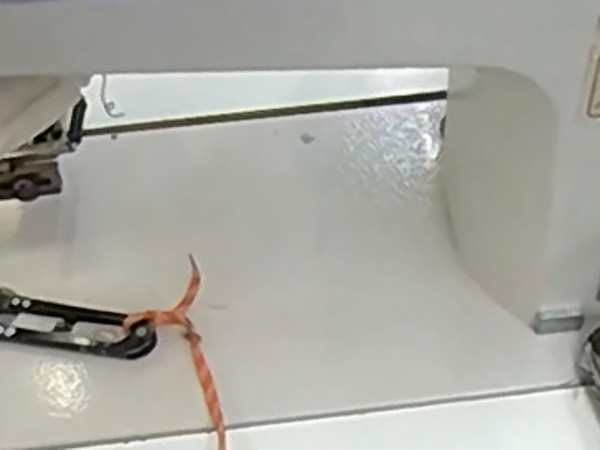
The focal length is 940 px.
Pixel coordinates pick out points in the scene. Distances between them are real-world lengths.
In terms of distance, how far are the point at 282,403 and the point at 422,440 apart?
5.8 centimetres

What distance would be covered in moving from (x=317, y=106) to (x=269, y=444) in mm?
200

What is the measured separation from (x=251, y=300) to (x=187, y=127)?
0.119 meters

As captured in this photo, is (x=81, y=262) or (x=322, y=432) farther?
(x=81, y=262)

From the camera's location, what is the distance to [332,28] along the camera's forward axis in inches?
10.75

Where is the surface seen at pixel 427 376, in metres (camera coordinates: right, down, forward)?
(0.052, 0.062, 0.378)

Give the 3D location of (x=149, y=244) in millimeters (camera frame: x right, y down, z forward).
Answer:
(-69, 9, 433)

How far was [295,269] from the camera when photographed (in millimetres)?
423

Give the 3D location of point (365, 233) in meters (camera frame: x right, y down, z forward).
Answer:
(0.030, 0.004, 0.431)

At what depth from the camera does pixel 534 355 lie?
379mm

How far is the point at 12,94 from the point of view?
0.317 metres

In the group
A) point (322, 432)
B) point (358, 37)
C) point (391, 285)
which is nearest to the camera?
point (358, 37)

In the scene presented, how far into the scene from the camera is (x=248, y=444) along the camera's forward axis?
36.1 centimetres

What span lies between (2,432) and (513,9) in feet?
0.833

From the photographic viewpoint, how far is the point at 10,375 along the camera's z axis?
0.393 meters

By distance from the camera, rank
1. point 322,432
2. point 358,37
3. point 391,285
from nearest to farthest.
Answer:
1. point 358,37
2. point 322,432
3. point 391,285

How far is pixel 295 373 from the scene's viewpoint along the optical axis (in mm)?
384

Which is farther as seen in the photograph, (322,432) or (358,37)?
(322,432)

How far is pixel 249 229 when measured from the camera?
1.442ft

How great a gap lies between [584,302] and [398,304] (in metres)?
0.078

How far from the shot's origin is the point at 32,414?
37.8cm

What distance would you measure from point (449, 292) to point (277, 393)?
0.088m
